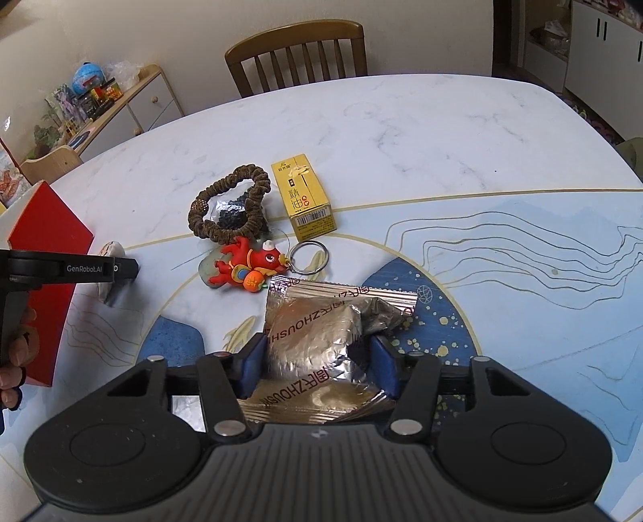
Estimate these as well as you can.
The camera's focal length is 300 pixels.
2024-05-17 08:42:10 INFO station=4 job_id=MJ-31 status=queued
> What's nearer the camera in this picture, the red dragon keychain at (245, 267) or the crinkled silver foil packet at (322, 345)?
The crinkled silver foil packet.
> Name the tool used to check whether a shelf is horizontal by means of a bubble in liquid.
A spirit level
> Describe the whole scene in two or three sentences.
A black gripper reaches over a white and blue patterned table and is closed around a shiny gold-brown packet. Near it lie a red figure on a key ring, a braided brown band and a small yellow box, with a red object and part of a hand at the left. A wooden chair, a small cabinet with drawers and white cupboards stand in the background.
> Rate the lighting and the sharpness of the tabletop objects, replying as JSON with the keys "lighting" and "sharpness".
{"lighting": "bright and fairly even", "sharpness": "mostly sharp"}
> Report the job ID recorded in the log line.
The job ID is MJ-31.
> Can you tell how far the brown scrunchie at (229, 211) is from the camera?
22.5cm.
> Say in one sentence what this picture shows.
A black gripper holds a shiny foil packet on a marble-patterned table scattered with small items.
